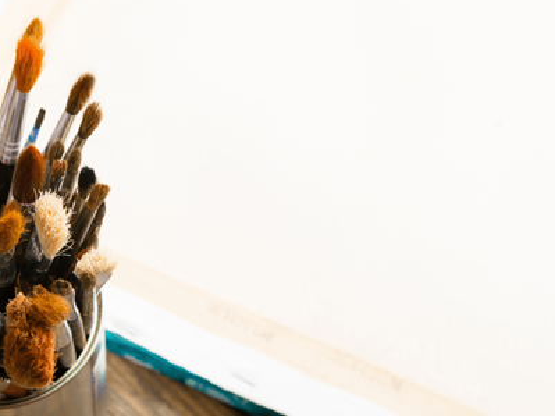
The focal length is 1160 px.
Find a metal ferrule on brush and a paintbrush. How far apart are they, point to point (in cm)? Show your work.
Metal ferrule on brush: at (14, 131), depth: about 43.2 cm
Paintbrush: at (14, 127), depth: about 43.1 cm
Offset across the image: about 0.1 cm
Depth offset = 43.2 - 43.1 = 0.1 cm
Distance = sqrt(offset across the image^2 + depth offset^2) = sqrt(0.1^2 + 0.1^2) = 0.1 cm
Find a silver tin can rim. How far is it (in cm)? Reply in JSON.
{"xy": [31, 395], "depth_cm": 45.1}
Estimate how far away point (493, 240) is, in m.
0.577
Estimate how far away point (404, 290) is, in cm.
57.0
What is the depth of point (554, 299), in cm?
56.7
